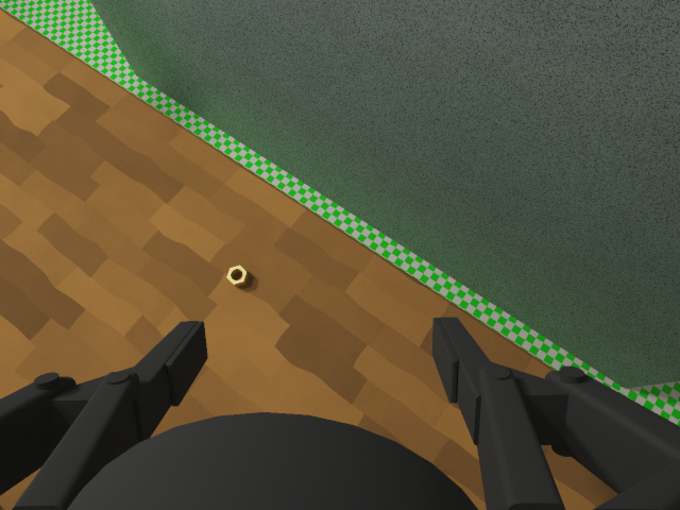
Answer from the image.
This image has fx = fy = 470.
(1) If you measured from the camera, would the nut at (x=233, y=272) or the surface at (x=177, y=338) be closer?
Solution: The surface at (x=177, y=338) is closest.
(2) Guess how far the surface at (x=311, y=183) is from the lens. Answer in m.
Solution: The surface at (x=311, y=183) sits about 1.030 metres away.
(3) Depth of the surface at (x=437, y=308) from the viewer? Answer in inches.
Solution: The depth is 9.8 inches.
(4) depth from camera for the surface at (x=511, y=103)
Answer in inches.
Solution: 19.4 inches.
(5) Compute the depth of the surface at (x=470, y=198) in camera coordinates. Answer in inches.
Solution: About 27.0 inches.
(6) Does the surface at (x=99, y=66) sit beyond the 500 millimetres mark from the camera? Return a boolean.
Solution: True
